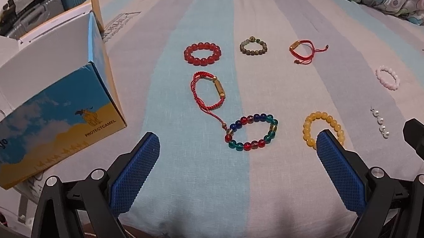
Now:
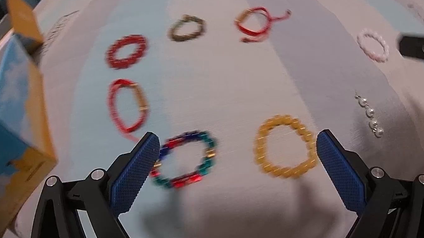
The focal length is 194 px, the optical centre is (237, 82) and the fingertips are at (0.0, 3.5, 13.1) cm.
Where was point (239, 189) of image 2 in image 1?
[291, 155]
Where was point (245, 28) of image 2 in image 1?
[297, 53]
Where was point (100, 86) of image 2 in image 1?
[180, 74]
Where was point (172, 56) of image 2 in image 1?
[242, 64]
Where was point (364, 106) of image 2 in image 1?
[376, 116]
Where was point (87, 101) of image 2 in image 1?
[166, 83]
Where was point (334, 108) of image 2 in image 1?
[356, 114]
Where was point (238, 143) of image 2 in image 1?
[291, 125]
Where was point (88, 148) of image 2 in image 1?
[167, 117]
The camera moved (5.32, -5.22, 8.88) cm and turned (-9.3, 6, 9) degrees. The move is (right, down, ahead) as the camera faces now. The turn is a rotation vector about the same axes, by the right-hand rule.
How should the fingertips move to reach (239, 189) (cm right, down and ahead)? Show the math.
In image 1: (291, 155)
Lens distortion: too large to triangulate
Depth ≈ 15.5 cm
Right of the camera ≈ 0.1 cm
Down from the camera ≈ 9.7 cm
From the fingertips = (right, down, depth) - fingertips = (0.1, 9.7, 15.5) - (0.0, 3.5, 13.1) = (0.1, 6.2, 2.4) cm
Would closing now pinch that exact spot? no
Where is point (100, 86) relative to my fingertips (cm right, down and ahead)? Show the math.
In image 1: (180, 74)
Lens distortion: too large to triangulate
Depth ≈ 22.3 cm
Right of the camera ≈ -19.4 cm
Down from the camera ≈ 0.6 cm
From the fingertips = (right, down, depth) - fingertips = (-19.4, 0.6, 22.3) - (0.0, 3.5, 13.1) = (-19.4, -2.9, 9.2) cm
Would closing now pinch that exact spot? no
